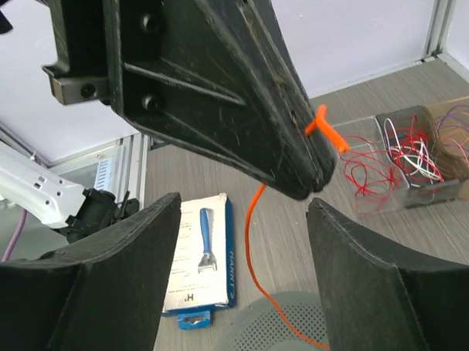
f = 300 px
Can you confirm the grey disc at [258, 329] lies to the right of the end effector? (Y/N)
Y
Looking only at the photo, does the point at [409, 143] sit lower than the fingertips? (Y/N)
N
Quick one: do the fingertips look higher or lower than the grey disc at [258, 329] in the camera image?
higher
